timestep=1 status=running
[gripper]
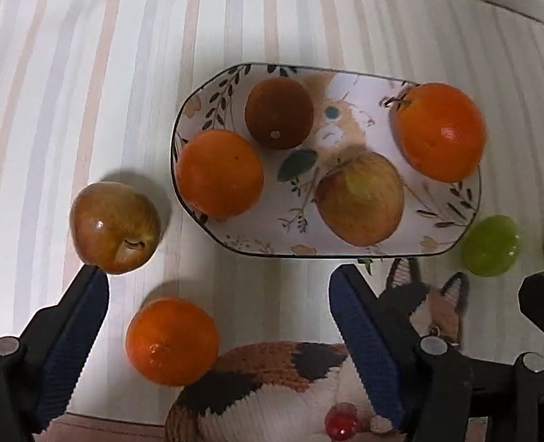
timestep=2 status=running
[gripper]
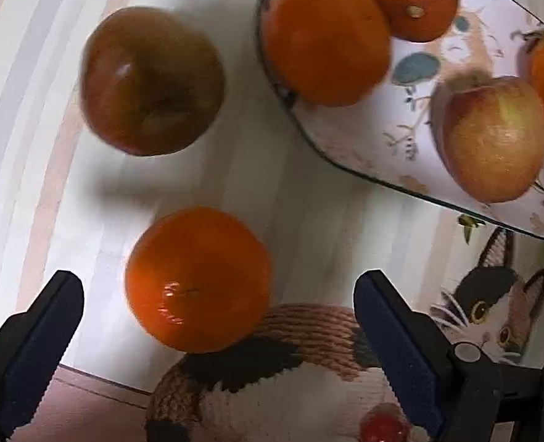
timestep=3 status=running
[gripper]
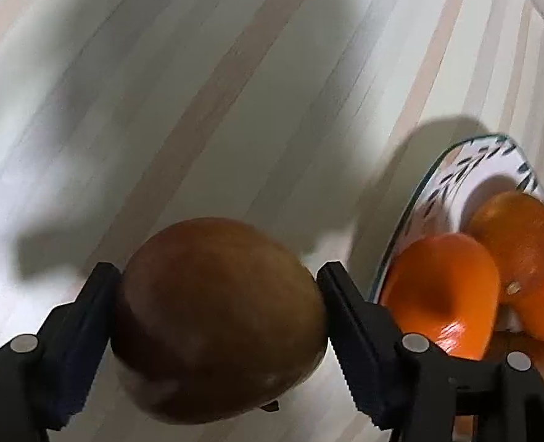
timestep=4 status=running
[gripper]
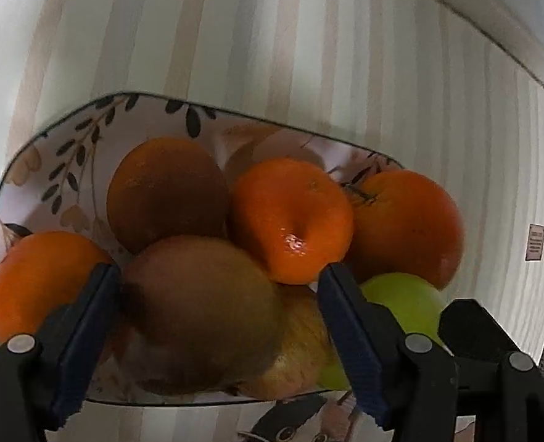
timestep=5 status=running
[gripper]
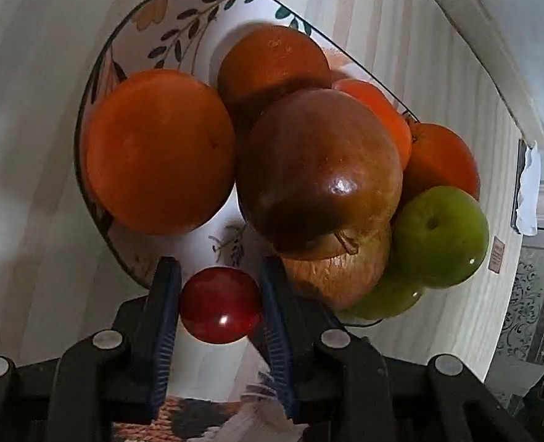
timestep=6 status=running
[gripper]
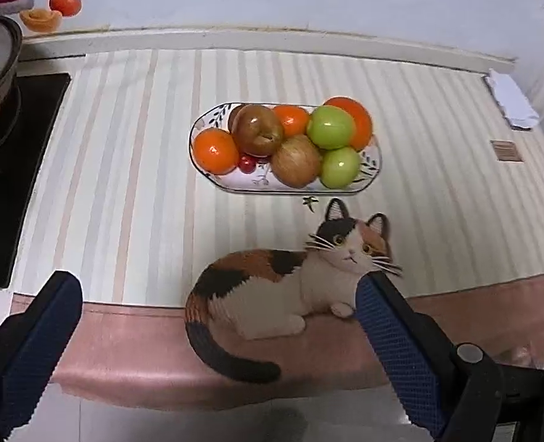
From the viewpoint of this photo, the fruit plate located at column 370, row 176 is 52.5 cm away.
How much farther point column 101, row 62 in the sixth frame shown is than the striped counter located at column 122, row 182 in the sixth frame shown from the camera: 10.7 cm.
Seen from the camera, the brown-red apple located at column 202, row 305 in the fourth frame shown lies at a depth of 11.0 cm.
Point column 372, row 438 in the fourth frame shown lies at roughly 31.3 cm from the camera.
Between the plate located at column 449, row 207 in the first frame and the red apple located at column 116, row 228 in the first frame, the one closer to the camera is the red apple.
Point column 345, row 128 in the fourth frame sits 25.4 cm from the camera.
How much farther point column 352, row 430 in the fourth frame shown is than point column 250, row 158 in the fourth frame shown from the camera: 9.3 cm.
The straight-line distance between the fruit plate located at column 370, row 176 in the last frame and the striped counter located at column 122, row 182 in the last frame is 34.8 cm.
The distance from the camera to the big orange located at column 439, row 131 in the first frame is 26.8 cm.
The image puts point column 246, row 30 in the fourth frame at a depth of 21.2 cm.
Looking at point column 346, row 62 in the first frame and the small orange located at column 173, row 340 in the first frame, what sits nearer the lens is the small orange located at column 173, row 340 in the first frame.
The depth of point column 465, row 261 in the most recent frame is 50.9 cm.
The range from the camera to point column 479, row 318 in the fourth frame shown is 12.0 cm.
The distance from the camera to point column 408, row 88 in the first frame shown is 32.4 cm.
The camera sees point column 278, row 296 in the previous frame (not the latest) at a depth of 9.0 cm.
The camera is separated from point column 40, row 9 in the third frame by 9.5 cm.
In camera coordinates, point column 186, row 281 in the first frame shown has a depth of 28.9 cm.
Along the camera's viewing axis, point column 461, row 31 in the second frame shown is 20.9 cm out.
